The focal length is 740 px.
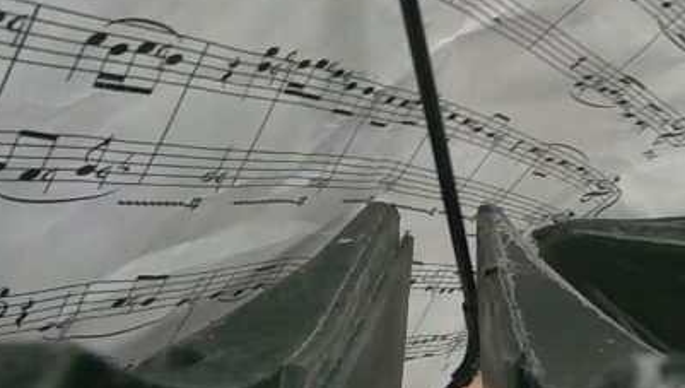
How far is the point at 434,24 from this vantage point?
0.412 ft

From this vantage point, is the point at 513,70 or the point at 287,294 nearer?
the point at 287,294

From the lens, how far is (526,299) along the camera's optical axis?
92 mm

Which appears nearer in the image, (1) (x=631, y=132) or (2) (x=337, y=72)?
(2) (x=337, y=72)

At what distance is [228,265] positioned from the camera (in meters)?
0.15

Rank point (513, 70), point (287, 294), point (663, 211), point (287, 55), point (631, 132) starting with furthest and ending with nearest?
point (663, 211) → point (631, 132) → point (513, 70) → point (287, 55) → point (287, 294)

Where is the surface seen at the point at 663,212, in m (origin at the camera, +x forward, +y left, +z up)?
(0.184, -0.084, -0.005)

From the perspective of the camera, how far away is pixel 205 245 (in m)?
0.14

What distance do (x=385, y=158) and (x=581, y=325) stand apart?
71mm

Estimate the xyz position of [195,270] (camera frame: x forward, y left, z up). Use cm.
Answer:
(14.6, 2.7, -1.4)

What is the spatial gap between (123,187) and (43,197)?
11 mm

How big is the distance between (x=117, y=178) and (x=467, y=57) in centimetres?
6.3

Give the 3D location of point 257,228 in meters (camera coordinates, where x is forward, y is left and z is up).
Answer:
(0.147, 0.016, -0.006)

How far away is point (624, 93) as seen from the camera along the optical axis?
0.499 ft

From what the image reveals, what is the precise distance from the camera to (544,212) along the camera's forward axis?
0.592 ft

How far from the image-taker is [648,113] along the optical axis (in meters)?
0.16

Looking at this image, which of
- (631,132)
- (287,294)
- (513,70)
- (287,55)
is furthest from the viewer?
(631,132)

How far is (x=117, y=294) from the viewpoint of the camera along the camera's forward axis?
0.454 ft

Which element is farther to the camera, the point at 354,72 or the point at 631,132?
the point at 631,132

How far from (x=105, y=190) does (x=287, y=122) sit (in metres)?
0.03

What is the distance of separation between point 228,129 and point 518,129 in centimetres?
6.3

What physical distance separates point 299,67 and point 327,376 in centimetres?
6.0

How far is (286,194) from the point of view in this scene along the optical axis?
0.473ft
